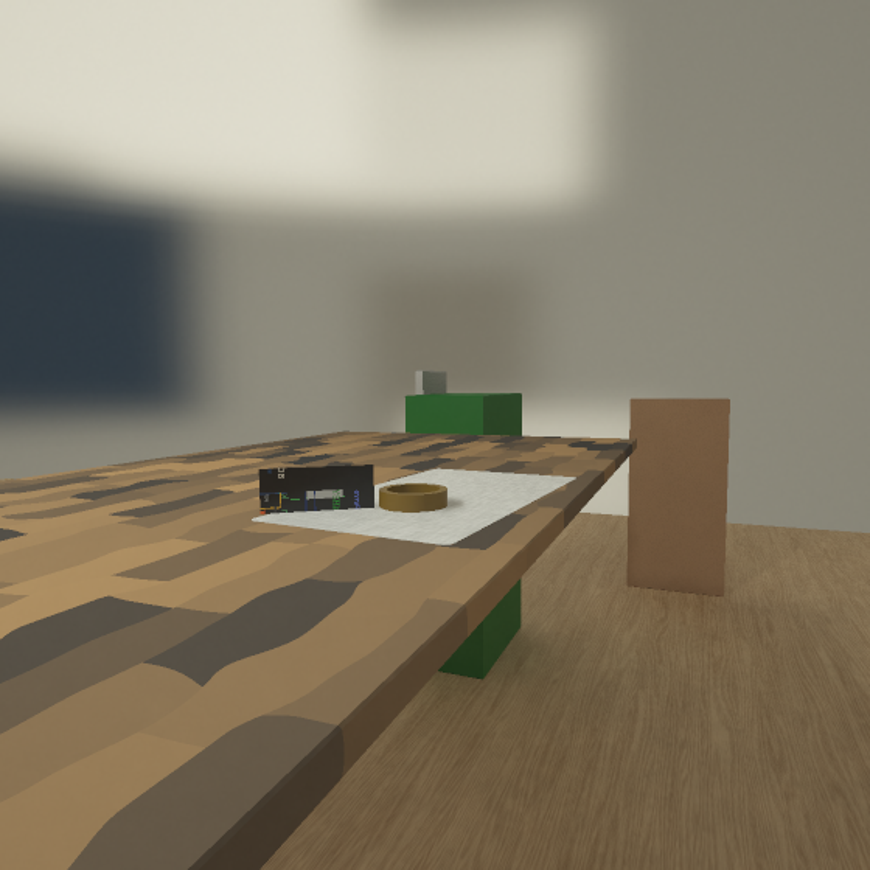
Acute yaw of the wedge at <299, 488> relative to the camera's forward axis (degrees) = 76
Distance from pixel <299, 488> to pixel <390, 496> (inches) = 4.9
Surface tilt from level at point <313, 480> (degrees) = 90
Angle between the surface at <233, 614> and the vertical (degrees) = 90
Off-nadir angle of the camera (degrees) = 85
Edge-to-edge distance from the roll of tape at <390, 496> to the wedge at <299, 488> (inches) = 0.3
